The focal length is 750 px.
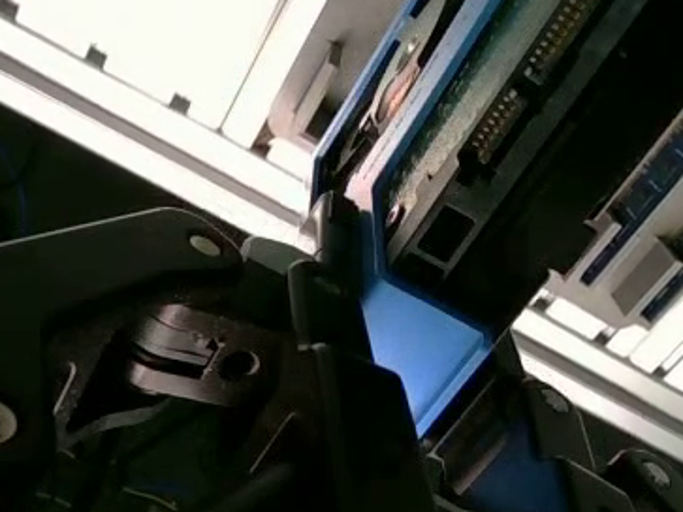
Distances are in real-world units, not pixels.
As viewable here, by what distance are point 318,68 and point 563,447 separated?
238 millimetres

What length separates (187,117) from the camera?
34.0 centimetres

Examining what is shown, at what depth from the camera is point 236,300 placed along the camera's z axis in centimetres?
11.3

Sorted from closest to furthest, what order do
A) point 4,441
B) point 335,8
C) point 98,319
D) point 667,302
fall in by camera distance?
point 4,441 < point 98,319 < point 335,8 < point 667,302

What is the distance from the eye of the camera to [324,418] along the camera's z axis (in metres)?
0.084

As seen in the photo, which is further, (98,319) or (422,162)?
(422,162)

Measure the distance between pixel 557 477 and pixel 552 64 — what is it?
61 millimetres

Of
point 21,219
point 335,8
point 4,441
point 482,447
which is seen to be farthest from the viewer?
point 21,219

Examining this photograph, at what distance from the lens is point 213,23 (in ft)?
1.060

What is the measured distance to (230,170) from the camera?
350 millimetres

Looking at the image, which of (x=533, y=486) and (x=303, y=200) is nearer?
(x=533, y=486)

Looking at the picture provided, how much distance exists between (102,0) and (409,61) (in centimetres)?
17.5

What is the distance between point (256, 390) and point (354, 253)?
3.9 cm

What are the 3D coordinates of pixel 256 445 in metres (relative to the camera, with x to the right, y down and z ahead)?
(-0.011, 0.025, 0.098)

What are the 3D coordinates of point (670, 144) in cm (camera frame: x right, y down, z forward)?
(14.3, -4.8, 32.7)

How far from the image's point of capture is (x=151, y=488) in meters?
1.480

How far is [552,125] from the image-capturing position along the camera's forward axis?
0.115 meters

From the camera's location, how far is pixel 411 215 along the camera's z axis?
0.132 m

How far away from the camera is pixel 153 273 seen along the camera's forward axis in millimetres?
98

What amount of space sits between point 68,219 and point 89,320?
4.153 ft

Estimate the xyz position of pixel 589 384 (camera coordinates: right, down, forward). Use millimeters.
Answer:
(135, 70, 399)

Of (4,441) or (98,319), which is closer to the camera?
(4,441)
